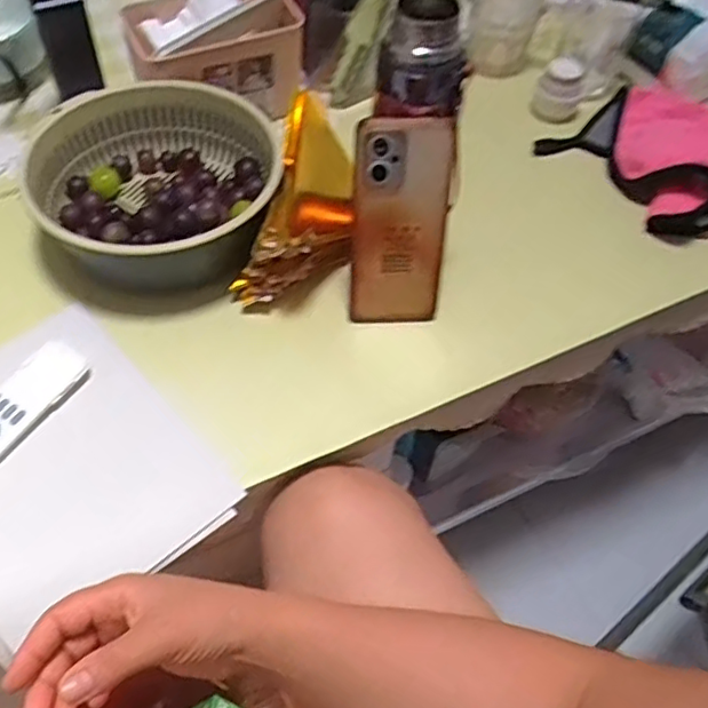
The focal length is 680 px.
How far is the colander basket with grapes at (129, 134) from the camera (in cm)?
61.7
